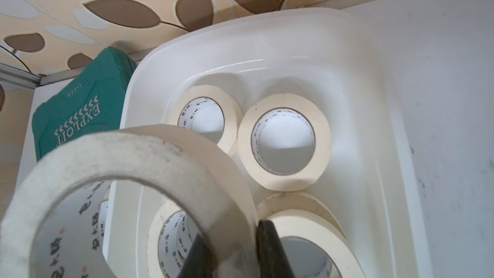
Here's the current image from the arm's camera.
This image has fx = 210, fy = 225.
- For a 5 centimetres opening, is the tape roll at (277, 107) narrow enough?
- No
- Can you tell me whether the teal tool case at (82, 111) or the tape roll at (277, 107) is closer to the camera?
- Closer: the tape roll
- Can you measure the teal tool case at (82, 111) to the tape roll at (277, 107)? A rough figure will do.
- About 14 inches, straight-line.
